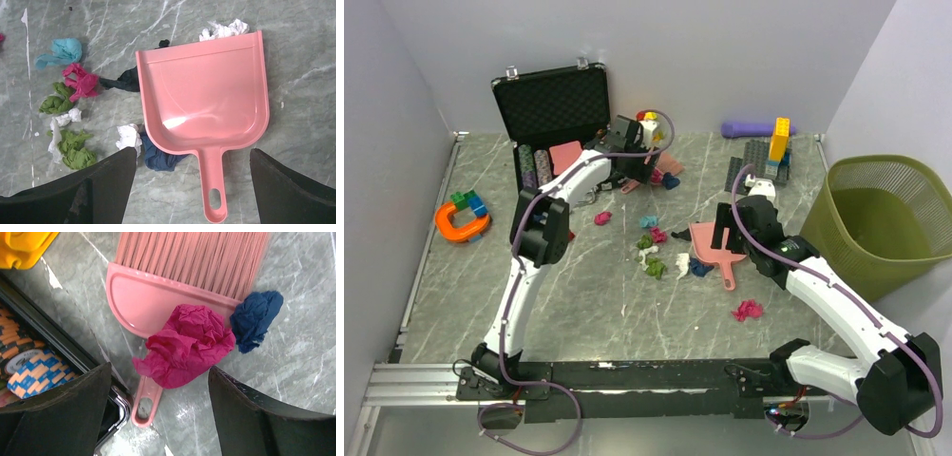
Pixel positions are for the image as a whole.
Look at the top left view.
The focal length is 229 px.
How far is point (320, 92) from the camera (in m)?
0.268
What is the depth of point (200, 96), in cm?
27.5
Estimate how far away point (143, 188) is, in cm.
29.5
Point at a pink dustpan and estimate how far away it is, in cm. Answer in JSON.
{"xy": [205, 93], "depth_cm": 27.5}
